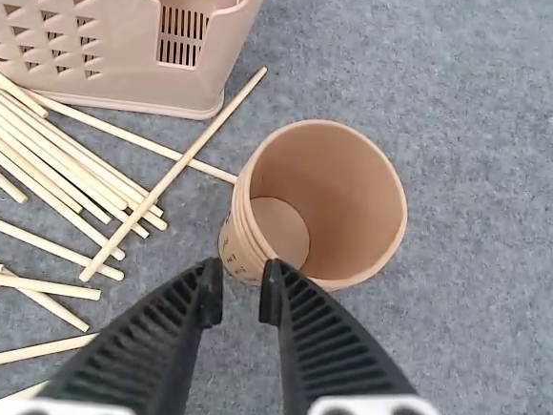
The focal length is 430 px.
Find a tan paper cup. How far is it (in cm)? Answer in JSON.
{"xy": [318, 202], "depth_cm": 25.5}
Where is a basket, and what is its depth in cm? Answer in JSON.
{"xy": [138, 42], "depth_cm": 22.2}
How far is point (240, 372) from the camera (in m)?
0.257
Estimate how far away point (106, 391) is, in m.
0.080
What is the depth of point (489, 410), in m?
0.295
